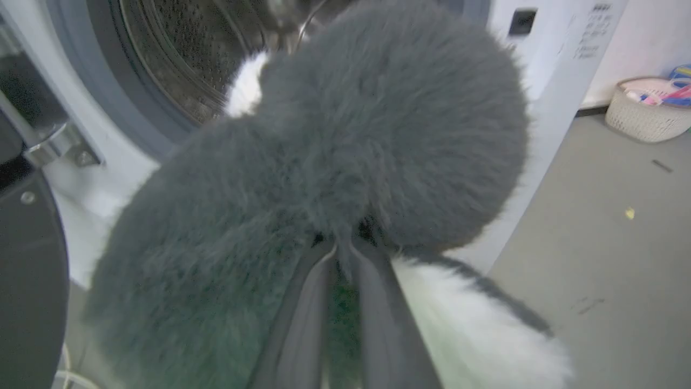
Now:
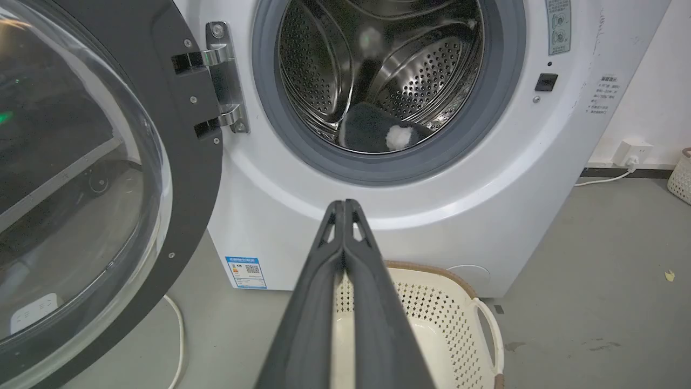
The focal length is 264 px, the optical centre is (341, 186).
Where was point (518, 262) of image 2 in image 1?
[499, 243]
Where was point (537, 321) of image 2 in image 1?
[523, 294]
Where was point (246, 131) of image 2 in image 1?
[97, 161]
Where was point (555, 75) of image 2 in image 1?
[532, 12]
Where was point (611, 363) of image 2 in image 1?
[602, 322]
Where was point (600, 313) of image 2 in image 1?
[578, 268]
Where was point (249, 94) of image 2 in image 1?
[79, 104]
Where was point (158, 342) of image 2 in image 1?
out of view
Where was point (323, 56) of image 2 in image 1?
[223, 30]
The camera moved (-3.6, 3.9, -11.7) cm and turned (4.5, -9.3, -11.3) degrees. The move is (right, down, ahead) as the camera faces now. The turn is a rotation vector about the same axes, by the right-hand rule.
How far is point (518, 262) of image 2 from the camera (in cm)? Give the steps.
Same point in image 1: (499, 243)
Lens distortion: small
With the camera's turn undone = (499, 243) rotated by (-4.5, 9.3, 11.3) degrees = (550, 313)
Shift in y = 313 - 262 = 51 px
Pixels from centre = 313 - 186 = 127 px
Depth = (focal length * move down - pixels from centre * move ahead) / shift = (264 * 3.9 - 127 * (-11.7)) / 51 = (1029.6 - (-1485.9)) / 51 = 2515.5 / 51 = 49.3 cm
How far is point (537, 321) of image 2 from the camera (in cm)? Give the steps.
Same point in image 1: (523, 294)
Lens distortion: too large to triangulate
Depth ≈ 55.4 cm
